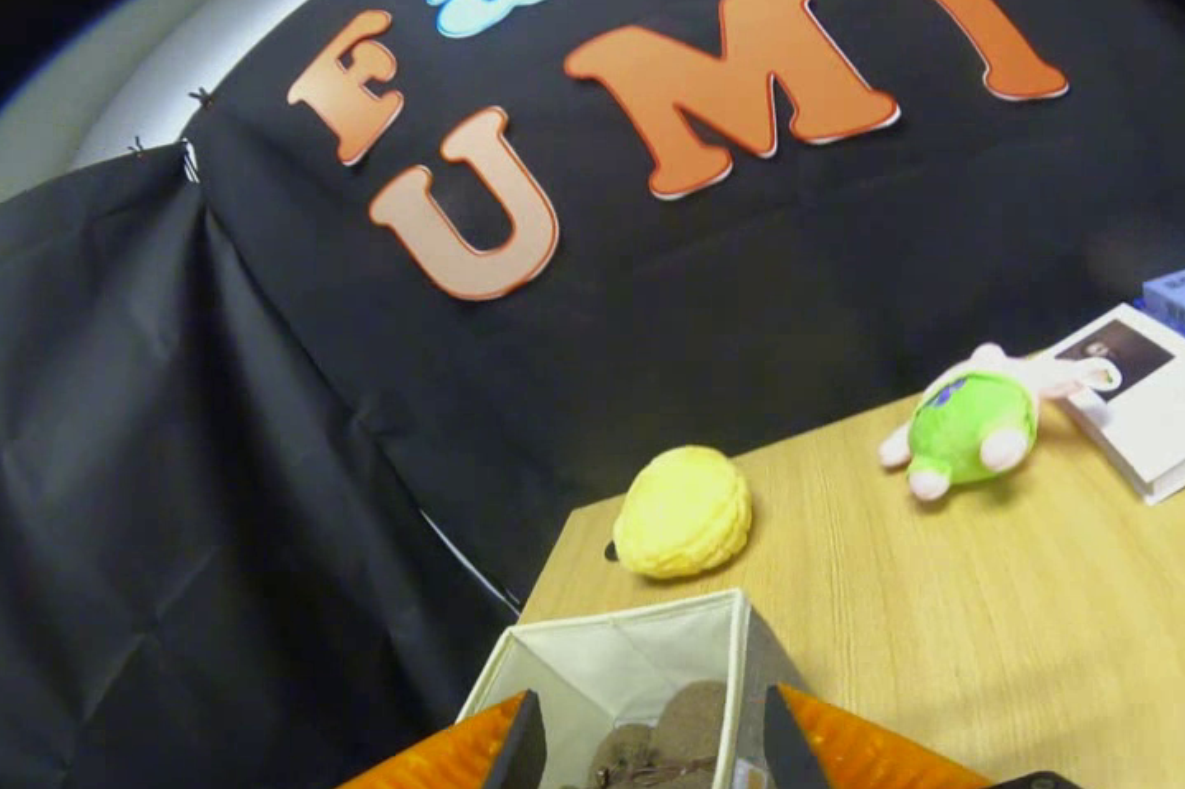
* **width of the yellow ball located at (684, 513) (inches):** 5
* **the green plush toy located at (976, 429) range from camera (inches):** 16
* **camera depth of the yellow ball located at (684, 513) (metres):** 0.53
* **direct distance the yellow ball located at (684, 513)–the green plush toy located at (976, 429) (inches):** 11
